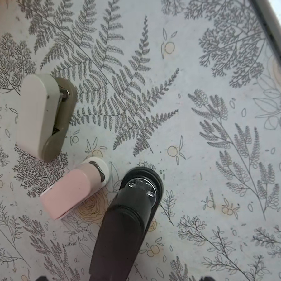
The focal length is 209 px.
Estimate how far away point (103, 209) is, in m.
0.200
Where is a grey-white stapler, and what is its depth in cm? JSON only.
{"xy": [43, 113], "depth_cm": 15.2}
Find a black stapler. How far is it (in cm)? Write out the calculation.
Pixel: (120, 230)
Edge pixels: (96, 241), (135, 258)
Size in the image = sqrt((135 - 96)**2 + (258 - 241)**2) = 43 px
Real size ~ 2.8 cm
Distance from the camera = focal length * real size / size in the image = 209 * 2.8 / 43 = 13.6 cm
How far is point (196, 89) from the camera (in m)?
0.160
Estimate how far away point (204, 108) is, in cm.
16.1
